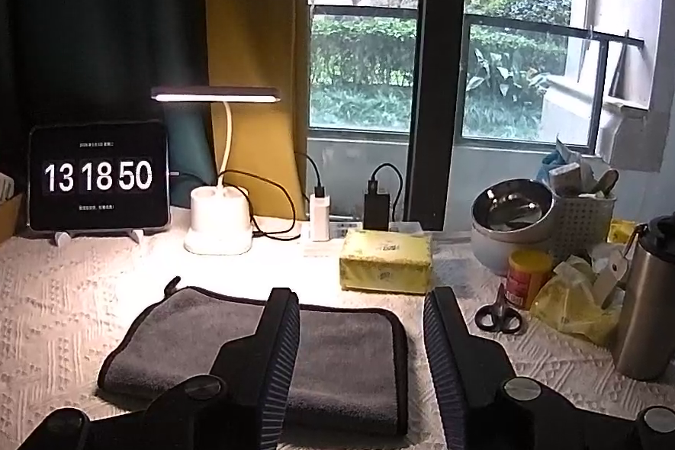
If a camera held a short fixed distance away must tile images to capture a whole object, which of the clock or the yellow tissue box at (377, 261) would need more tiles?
the clock
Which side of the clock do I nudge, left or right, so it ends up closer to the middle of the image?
left
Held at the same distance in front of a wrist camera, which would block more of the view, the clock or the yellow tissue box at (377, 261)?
the clock
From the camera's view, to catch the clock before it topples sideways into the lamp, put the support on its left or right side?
right
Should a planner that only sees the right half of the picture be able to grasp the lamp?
no
